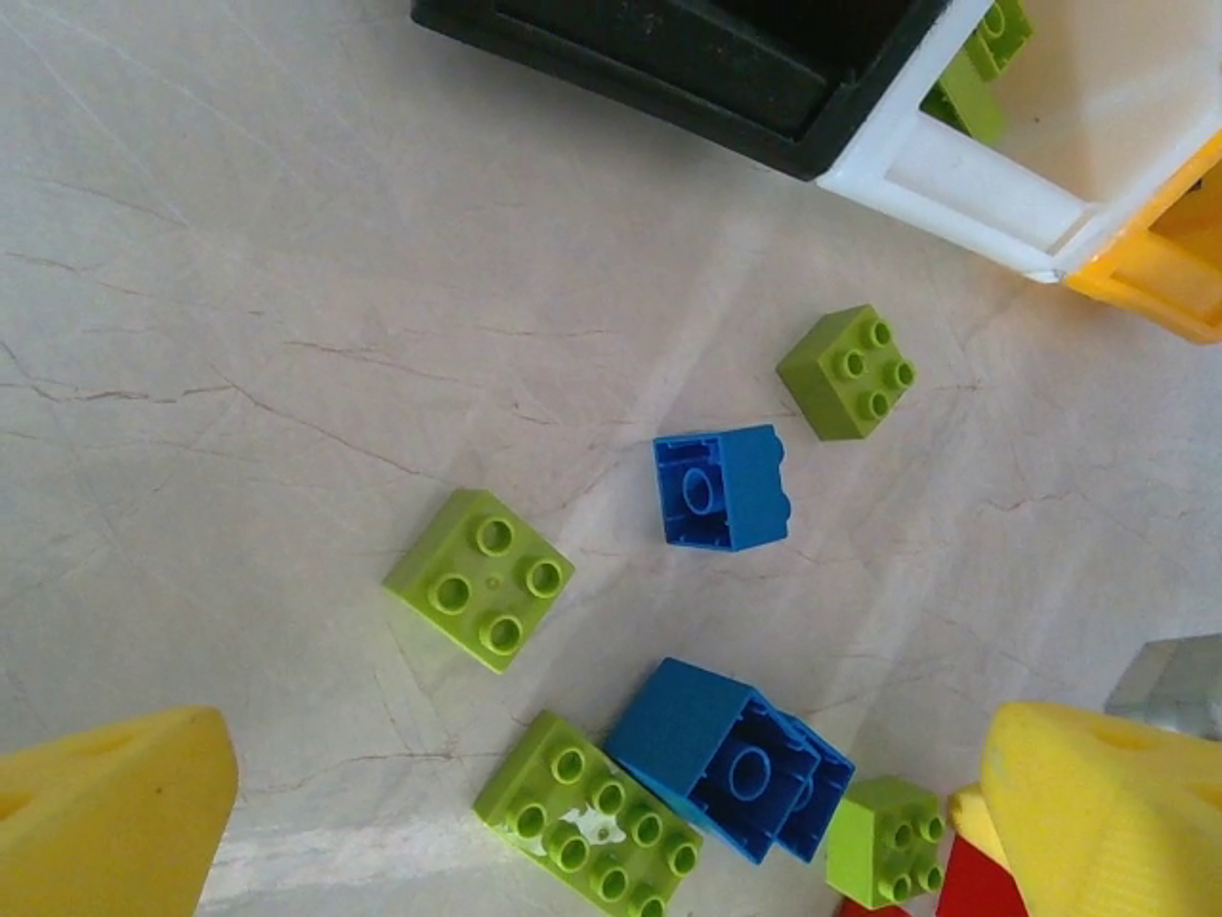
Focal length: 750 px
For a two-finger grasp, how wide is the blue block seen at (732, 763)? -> 3.3cm
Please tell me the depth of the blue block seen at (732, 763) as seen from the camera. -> 18.2cm
